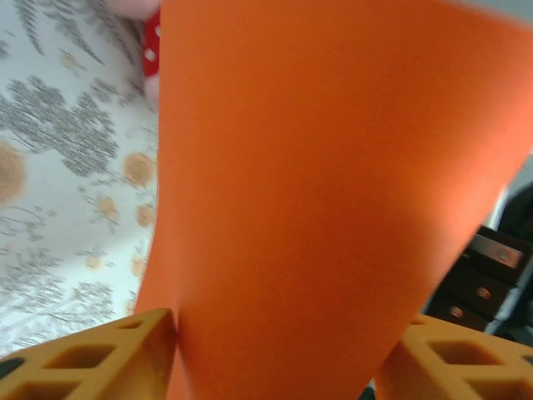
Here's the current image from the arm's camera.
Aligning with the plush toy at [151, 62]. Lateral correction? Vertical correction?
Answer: left 9.0 cm, then up 6.0 cm
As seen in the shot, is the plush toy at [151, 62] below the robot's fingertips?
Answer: no
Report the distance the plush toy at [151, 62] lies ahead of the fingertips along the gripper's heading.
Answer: around 20.0 cm
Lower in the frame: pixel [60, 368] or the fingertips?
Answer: pixel [60, 368]
